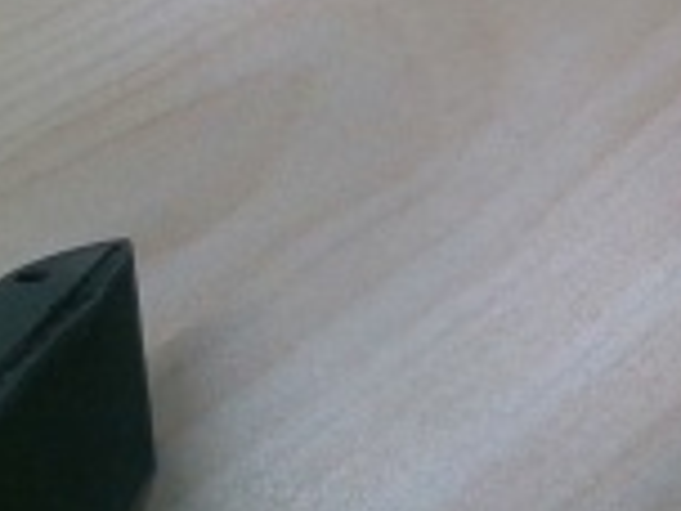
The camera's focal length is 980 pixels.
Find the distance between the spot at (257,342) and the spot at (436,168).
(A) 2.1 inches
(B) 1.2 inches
B
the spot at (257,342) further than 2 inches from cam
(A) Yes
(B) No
A
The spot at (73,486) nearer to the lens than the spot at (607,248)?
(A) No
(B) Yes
B
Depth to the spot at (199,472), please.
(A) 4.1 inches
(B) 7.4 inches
A
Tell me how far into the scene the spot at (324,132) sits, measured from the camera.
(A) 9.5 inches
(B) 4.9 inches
B
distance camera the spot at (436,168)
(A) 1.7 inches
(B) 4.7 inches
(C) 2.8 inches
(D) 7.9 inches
B
